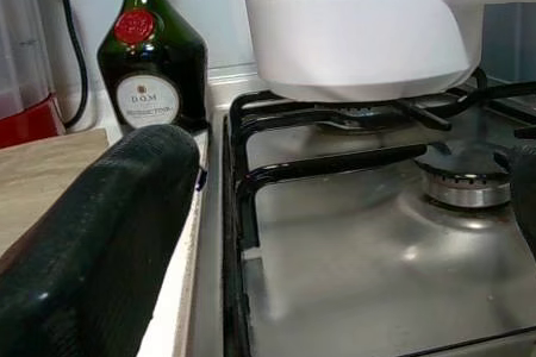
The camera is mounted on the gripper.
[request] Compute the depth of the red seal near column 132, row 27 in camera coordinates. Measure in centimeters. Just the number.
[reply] 43.0
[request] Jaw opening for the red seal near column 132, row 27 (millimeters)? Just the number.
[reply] 35
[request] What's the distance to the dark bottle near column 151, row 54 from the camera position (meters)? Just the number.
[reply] 0.428
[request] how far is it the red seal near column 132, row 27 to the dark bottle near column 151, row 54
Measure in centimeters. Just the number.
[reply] 2.9
